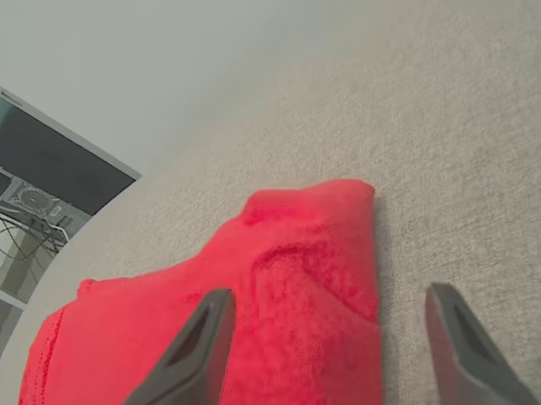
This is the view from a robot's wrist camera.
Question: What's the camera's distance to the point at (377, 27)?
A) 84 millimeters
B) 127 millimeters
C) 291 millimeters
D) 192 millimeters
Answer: C

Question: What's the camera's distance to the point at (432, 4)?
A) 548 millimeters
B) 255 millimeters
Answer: B

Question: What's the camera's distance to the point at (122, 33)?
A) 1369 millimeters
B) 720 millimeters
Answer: B

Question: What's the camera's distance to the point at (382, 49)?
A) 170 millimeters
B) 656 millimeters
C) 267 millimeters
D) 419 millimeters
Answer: C

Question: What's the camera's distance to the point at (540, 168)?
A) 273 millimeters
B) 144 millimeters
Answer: B

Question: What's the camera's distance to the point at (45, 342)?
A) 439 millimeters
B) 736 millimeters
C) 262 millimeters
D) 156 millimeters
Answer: C

